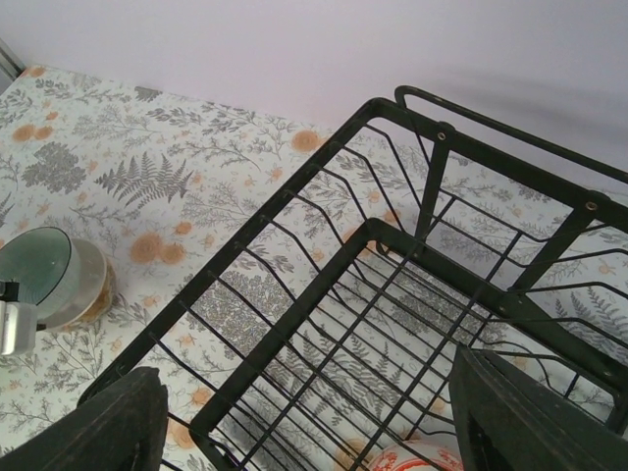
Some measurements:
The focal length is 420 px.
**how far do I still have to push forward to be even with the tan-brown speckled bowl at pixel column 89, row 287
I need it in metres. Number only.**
0.309

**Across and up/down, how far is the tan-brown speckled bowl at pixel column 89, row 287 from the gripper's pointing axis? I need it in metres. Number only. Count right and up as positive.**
(-0.234, -0.169)

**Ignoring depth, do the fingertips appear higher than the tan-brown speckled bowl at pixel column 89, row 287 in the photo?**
no

